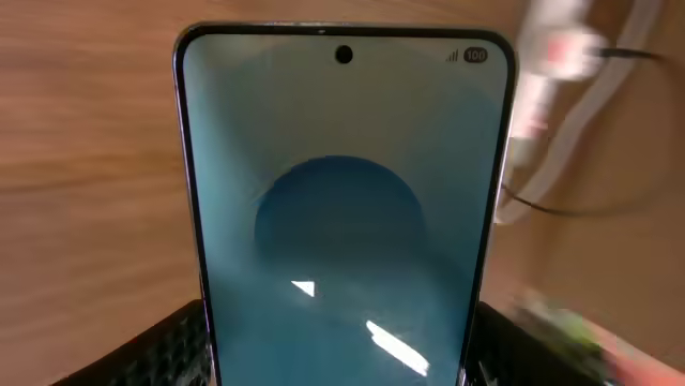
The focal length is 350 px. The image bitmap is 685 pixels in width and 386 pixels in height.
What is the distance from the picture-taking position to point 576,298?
739mm

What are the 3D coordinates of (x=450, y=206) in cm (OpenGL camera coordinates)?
(2.5, -0.3, -8.0)

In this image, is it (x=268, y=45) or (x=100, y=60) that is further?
(x=100, y=60)

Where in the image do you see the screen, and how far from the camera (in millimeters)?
(343,214), 82 millimeters

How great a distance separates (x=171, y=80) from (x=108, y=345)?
171mm

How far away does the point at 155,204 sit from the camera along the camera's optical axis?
20.1 cm

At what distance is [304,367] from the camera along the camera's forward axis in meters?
0.095

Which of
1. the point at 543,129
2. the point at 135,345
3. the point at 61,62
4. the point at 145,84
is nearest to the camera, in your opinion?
the point at 135,345

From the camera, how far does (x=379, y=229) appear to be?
8.3cm

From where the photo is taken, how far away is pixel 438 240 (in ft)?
0.272

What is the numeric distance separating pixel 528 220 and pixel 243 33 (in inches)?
24.18

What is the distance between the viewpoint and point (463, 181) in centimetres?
7.8

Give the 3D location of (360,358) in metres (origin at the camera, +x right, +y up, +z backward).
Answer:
(0.005, -0.045, -0.095)

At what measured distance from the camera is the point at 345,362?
95 millimetres

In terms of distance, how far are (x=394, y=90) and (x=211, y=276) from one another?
6.2 cm

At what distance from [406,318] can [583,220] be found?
2.571ft

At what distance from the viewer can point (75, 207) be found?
176 mm

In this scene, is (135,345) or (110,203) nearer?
(135,345)
